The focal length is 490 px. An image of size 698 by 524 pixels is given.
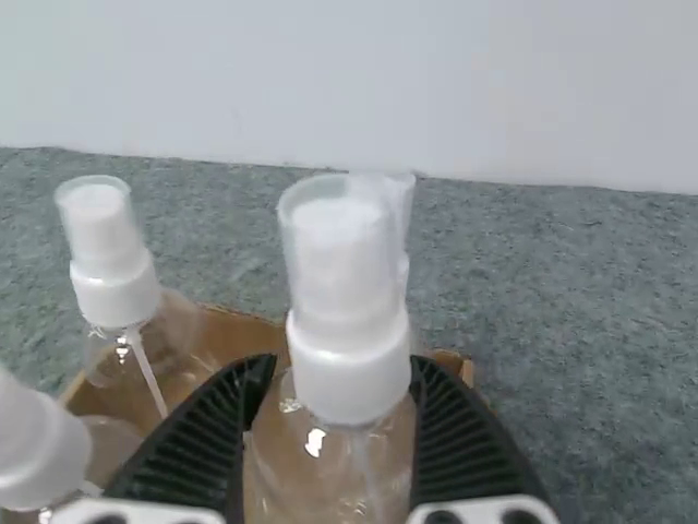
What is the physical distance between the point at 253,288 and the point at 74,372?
0.11 meters

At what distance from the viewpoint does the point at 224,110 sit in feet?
1.32

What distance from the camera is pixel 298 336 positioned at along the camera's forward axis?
0.318 ft

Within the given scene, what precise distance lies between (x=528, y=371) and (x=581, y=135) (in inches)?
7.84

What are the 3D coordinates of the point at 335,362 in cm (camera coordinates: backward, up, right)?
(-9.5, -1.9, -0.5)

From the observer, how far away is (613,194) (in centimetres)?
39.8

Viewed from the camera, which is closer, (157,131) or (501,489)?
(501,489)

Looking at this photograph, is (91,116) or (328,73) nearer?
(328,73)

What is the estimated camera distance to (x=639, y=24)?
318 mm

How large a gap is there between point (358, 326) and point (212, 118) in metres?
0.36

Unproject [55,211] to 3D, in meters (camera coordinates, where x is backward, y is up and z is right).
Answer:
(-0.384, 0.040, -0.237)

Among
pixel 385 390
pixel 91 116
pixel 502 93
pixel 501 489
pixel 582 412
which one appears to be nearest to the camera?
pixel 501 489

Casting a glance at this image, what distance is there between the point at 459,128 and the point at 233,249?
0.646 ft

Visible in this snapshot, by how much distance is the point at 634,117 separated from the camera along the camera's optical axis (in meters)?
0.36

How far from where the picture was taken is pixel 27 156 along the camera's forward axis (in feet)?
1.44

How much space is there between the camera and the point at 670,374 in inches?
11.00

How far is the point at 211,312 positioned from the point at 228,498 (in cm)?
17.2

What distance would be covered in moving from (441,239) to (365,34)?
155 mm

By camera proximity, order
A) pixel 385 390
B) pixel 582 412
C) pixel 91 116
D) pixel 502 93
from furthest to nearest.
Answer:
pixel 91 116 > pixel 502 93 > pixel 582 412 > pixel 385 390

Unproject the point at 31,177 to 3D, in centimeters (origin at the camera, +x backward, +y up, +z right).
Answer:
(-41.6, 7.2, -27.7)

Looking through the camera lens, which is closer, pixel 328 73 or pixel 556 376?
pixel 556 376

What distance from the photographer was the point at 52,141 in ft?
1.47

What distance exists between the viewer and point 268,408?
0.372 ft
